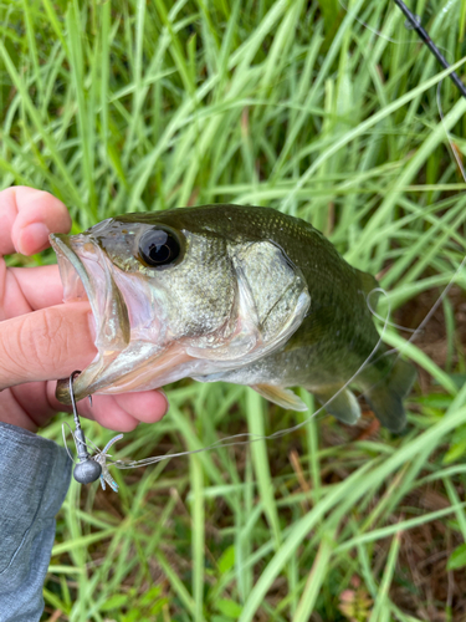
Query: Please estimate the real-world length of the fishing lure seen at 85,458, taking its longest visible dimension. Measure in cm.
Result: 5 cm
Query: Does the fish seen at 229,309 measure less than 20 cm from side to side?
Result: yes
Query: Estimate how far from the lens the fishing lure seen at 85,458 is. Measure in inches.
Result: 9 in
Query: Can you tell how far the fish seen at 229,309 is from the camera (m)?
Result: 0.24 m
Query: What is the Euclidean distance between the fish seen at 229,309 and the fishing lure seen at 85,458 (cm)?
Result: 9 cm
